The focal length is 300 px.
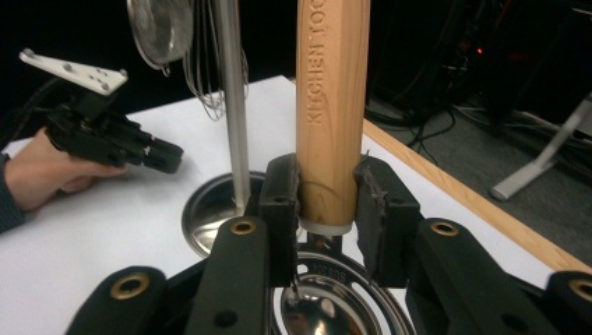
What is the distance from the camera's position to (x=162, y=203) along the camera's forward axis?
0.379m

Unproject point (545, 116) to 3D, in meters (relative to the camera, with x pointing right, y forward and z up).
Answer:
(1.427, 1.720, 0.289)

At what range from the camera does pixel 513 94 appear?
142.4 cm

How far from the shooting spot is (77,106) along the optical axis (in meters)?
0.313

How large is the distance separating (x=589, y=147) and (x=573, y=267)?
164.0 cm

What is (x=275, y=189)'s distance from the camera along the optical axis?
0.082 m

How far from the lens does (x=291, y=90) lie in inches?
24.25

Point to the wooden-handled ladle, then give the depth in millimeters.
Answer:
(331,105), 91 millimeters

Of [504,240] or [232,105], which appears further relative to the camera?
[504,240]

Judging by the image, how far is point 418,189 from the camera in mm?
427

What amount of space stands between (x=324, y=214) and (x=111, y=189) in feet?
1.266

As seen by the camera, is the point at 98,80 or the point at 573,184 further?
the point at 573,184

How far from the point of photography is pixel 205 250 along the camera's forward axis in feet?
1.083

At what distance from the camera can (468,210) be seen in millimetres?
403

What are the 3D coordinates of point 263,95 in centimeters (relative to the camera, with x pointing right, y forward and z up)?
(-6.3, 59.4, 14.0)

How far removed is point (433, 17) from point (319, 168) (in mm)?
1486

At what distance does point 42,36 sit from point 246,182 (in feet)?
3.605

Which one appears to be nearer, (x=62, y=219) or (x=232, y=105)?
(x=232, y=105)
